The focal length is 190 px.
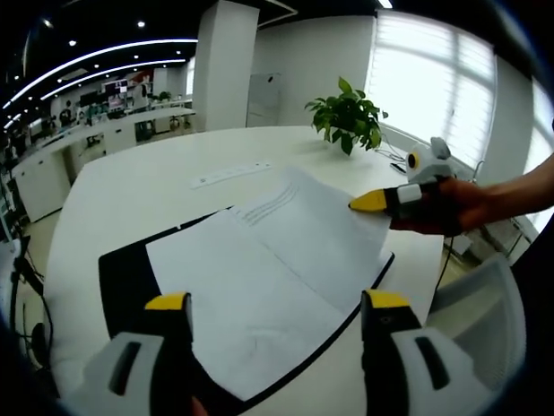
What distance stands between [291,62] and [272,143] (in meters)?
2.645

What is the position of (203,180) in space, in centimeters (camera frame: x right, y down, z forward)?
(-20.3, -7.6, 49.5)

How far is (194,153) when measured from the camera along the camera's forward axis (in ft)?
2.192

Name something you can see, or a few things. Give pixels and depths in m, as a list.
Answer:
- pages (257, 290): 0.246 m
- potted plant (346, 114): 0.774 m

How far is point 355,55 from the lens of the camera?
1.782 meters

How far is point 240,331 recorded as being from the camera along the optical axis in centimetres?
19.3

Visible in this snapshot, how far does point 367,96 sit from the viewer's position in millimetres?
1975

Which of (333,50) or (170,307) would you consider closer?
(170,307)

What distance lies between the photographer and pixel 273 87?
9.168 ft

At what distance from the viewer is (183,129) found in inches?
163.39

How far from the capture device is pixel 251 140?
0.892m

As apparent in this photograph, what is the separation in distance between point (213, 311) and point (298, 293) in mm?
119

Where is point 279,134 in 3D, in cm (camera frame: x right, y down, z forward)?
(1.4, -44.4, 107.5)

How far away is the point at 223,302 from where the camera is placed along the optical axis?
8.79 inches

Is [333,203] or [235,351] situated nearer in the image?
[235,351]

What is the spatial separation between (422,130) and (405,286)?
2.323 m

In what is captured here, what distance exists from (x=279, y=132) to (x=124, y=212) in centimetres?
100.2

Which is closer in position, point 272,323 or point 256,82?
point 272,323
